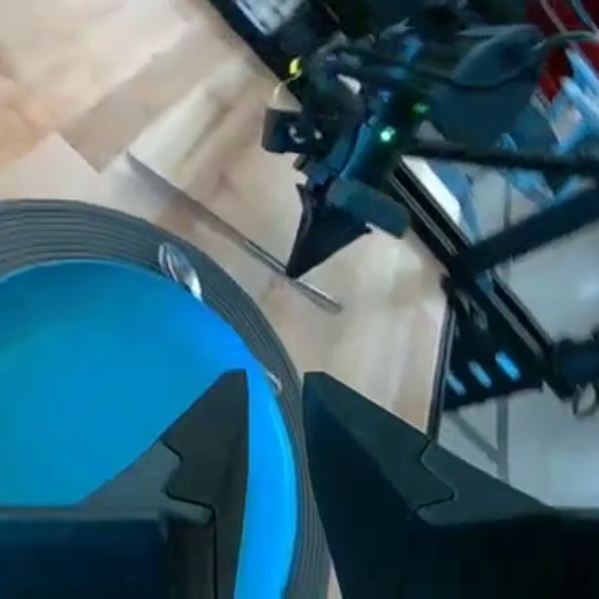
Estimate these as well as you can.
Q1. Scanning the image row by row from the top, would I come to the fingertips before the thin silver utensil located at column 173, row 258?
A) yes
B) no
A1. B

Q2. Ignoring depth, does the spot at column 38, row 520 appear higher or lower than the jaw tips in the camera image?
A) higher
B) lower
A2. B

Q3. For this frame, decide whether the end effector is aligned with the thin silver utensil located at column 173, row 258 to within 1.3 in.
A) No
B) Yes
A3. A

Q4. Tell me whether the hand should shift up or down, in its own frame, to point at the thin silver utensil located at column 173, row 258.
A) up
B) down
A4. B

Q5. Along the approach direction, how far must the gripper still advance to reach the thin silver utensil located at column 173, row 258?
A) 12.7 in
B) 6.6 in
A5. A

